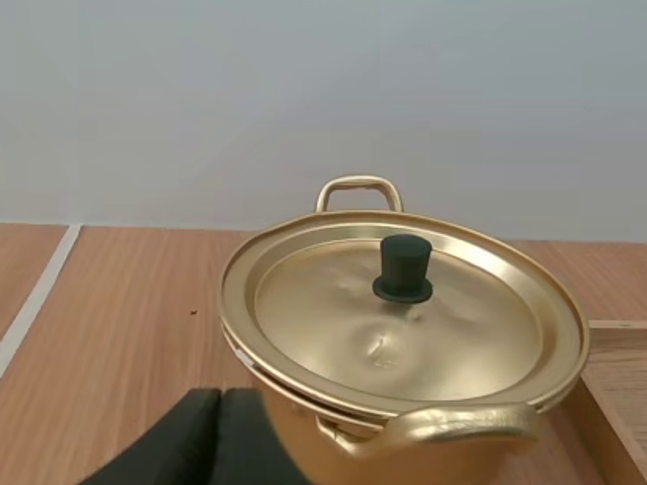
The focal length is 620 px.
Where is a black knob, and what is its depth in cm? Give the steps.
Position in the image: (402, 281)
Endpoints: (402, 234), (402, 302)
Size in pixels = 302 - 234 = 68 px
True size: about 3.1 cm
Depth = focal length * true size / size in pixels = 620 * 3.1 / 68 = 28.3 cm
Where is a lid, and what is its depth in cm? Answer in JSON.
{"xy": [382, 313], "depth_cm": 27.3}
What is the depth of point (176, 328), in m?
0.38
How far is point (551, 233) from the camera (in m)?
0.50
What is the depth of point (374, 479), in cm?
25.0
